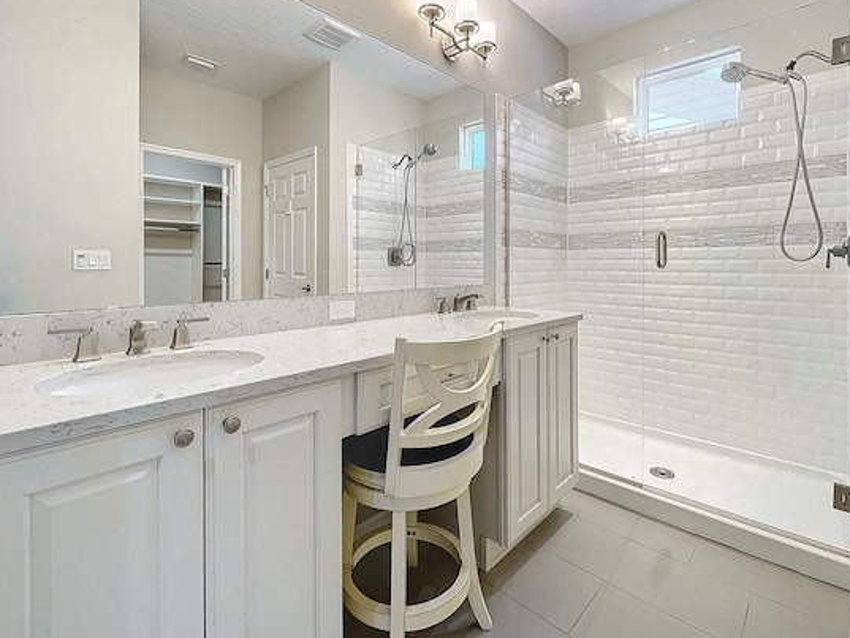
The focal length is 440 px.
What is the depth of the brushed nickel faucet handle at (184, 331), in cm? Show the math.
Endpoints: (170, 349), (208, 317)
Physical size: about 14.3 cm
Size in pixels = sqrt((208 - 170)^2 + (349 - 317)^2) = 50 px
Distance = focal length * physical size / size in pixels = 440 * 14.3 / 50 = 125.8 cm
